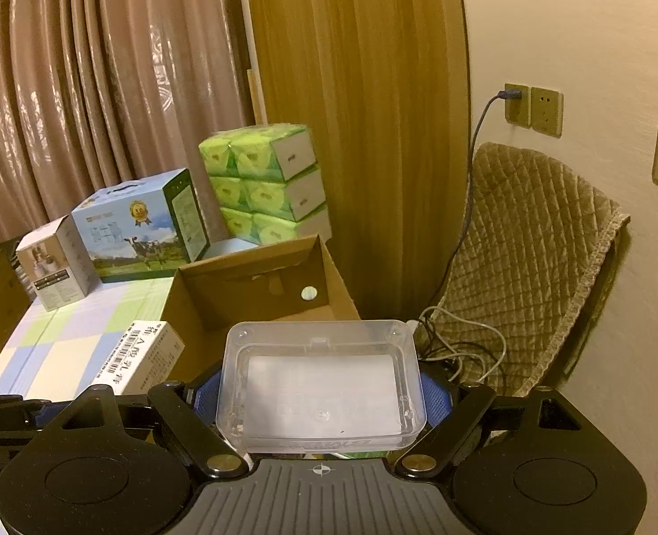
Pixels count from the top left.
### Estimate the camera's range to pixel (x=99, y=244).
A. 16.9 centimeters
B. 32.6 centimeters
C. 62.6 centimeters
C. 62.6 centimeters

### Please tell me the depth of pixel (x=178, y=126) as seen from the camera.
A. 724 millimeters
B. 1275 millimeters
B. 1275 millimeters

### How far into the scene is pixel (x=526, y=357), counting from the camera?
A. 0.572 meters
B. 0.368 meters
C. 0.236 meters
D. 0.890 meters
A. 0.572 meters

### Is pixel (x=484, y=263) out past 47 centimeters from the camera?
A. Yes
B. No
A. Yes

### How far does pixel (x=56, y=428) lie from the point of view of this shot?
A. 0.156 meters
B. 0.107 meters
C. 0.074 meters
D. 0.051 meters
D. 0.051 meters

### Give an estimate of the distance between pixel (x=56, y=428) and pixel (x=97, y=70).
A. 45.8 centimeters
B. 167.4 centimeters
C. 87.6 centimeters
B. 167.4 centimeters

